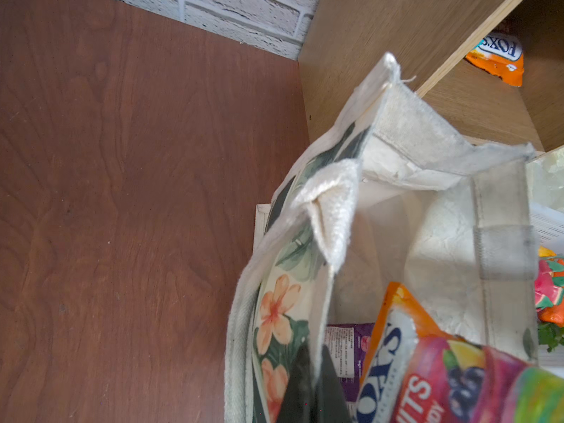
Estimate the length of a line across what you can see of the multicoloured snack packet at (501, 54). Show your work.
Physical span ≈ 6.4 cm
Edge pixels: (491, 73), (512, 36)
Apparent span = sqrt((512 - 491)^2 + (73 - 36)^2) = 43 px
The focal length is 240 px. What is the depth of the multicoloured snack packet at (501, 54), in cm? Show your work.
Distance = focal length * physical span / apparent span = 240 * 6.4 / 43 = 35.7 cm
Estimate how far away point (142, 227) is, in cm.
27.7
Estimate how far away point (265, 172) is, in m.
0.360
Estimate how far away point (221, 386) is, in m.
0.262
